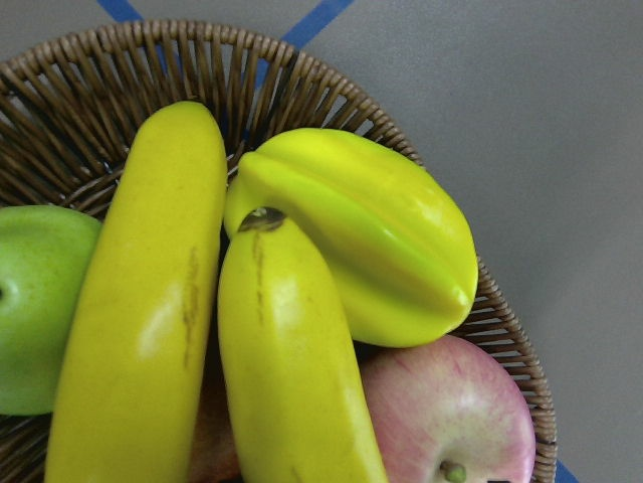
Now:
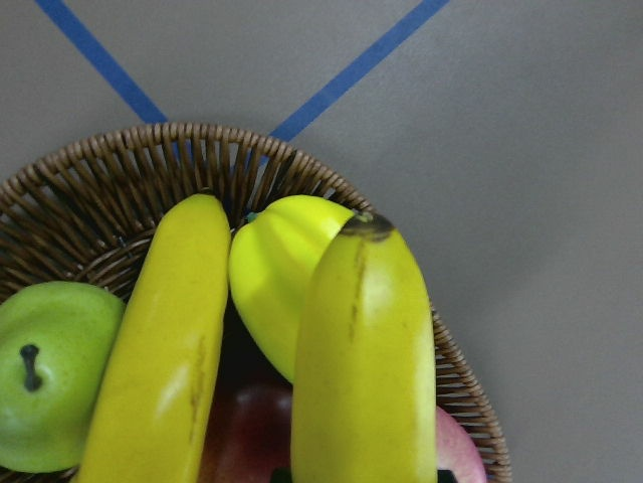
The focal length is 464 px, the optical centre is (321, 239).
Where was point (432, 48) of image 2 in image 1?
out of view
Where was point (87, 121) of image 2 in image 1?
out of view
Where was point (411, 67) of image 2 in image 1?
out of view
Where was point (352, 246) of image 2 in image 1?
moved
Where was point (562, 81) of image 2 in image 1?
out of view
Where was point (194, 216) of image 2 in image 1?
moved
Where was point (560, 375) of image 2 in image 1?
out of view
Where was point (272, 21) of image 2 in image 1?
out of view
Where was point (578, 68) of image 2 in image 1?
out of view
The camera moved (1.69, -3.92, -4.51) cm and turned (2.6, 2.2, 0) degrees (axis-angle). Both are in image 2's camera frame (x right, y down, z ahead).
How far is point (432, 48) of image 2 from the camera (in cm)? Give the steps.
In image 1: out of view, so can't triangulate
Estimated depth ≈ 29.4 cm
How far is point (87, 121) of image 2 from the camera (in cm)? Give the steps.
In image 1: out of view, so can't triangulate
Estimated depth ≈ 25.3 cm
